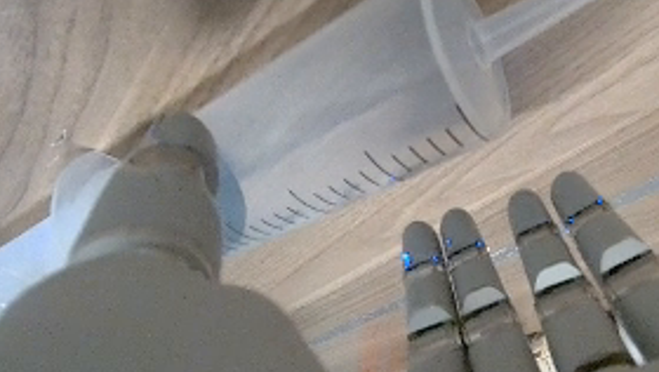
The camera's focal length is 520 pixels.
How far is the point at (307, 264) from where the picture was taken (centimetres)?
The depth is 36.1 cm.
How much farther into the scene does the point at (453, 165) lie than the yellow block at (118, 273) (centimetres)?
I can't see the yellow block here.
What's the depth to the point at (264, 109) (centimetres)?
16.7 cm, roughly.
